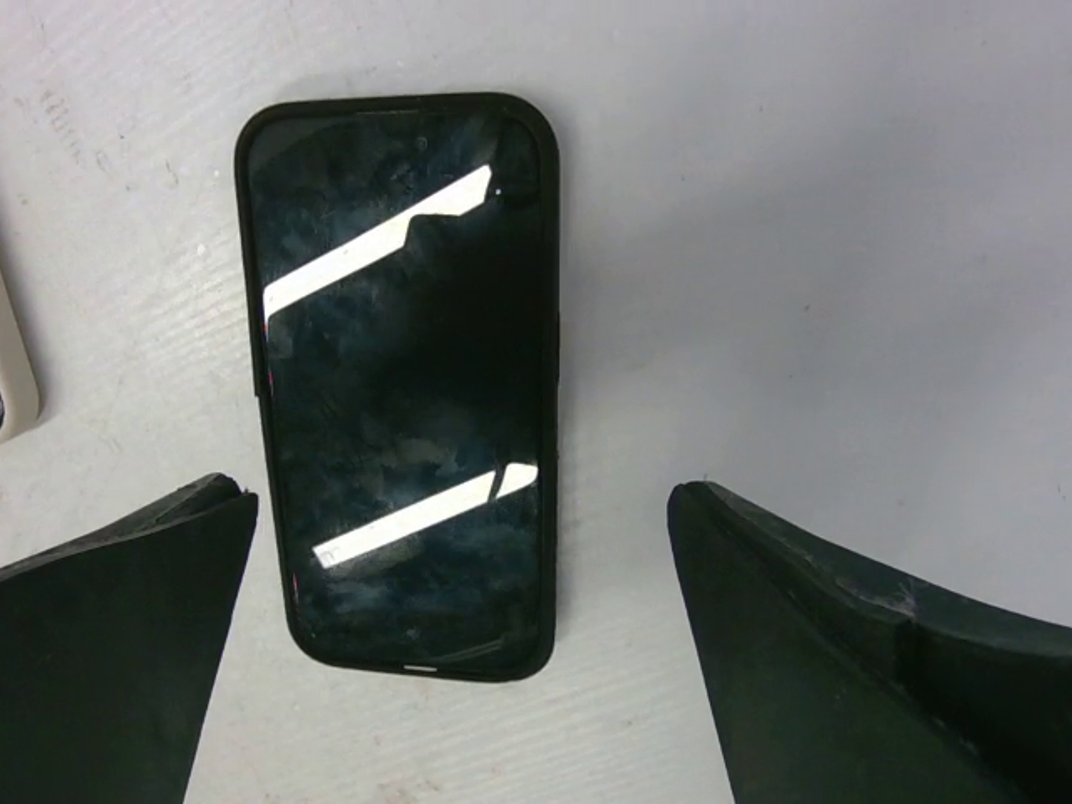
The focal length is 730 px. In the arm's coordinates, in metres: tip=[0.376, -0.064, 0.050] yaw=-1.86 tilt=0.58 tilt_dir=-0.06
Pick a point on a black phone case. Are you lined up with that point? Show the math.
Black phone case: pixel (464, 101)
Spot straight below the gripper: (479, 432)
Error right in the image: about -0.004 m
Error up in the image: about 0.076 m
Image right, in the arm's axes = (cos(yaw), sin(yaw)) = (cos(-1.86), sin(-1.86)) = (-0.285, -0.958)
Image up, in the arm's axes = (-sin(yaw), cos(yaw)) = (0.958, -0.285)
Move = error right * image right + error up * image up = -0.004 * (-0.285, -0.958) + 0.076 * (0.958, -0.285) = (0.074, -0.018) m
New position = tip + move = (0.376, -0.064) + (0.074, -0.018) = (0.450, -0.082) m
Length of the move = sqrt(0.074^2 + (-0.018)^2) = 0.076 m
Lined up (within 0.02 m)? 0.076 >= 0.02, so no
